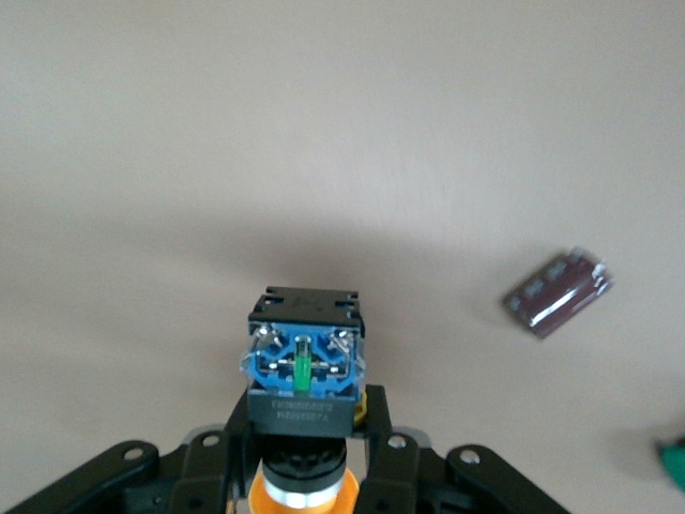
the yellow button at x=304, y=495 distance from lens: 14 centimeters
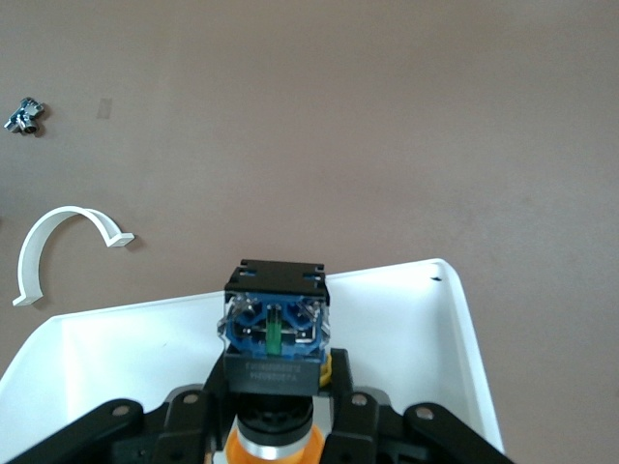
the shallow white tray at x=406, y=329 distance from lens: 19 centimeters
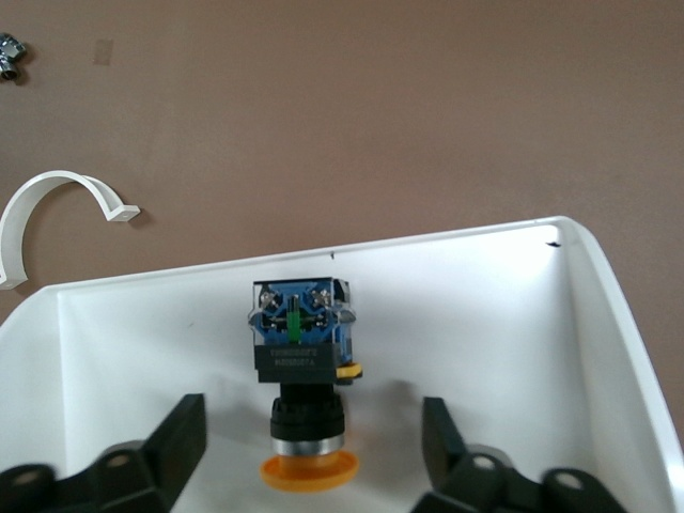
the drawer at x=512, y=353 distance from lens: 16 centimeters
